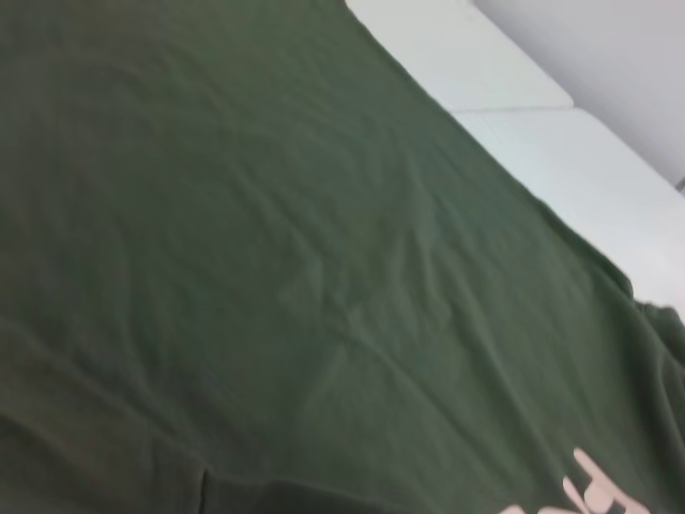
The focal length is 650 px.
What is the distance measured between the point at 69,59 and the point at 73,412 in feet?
0.735

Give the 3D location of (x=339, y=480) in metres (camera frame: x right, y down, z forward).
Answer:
(0.002, 0.087, 0.261)

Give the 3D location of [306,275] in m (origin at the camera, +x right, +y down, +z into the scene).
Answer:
(-0.015, 0.007, 0.335)

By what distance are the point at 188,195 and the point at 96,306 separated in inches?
3.59

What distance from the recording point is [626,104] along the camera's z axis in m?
0.782

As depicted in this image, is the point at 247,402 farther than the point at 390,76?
No

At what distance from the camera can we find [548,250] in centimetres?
47.7

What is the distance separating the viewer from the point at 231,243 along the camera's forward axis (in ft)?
1.068

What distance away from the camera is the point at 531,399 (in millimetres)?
351

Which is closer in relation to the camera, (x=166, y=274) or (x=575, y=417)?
(x=166, y=274)

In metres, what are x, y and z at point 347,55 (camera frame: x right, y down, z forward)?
(0.010, -0.173, 0.548)

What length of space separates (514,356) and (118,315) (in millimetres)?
219

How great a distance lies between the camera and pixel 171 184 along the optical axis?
33.5cm

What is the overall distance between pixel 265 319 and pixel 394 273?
3.82 inches

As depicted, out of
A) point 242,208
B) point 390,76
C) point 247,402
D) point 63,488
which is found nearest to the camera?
point 63,488

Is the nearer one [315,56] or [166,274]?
[166,274]

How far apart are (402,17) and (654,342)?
43.0 cm

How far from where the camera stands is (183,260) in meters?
0.302

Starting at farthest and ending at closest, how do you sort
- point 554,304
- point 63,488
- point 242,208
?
1. point 554,304
2. point 242,208
3. point 63,488

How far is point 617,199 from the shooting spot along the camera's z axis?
0.622 m

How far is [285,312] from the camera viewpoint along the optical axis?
310mm

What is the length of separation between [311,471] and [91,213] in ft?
0.494

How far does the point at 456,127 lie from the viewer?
1.802 feet
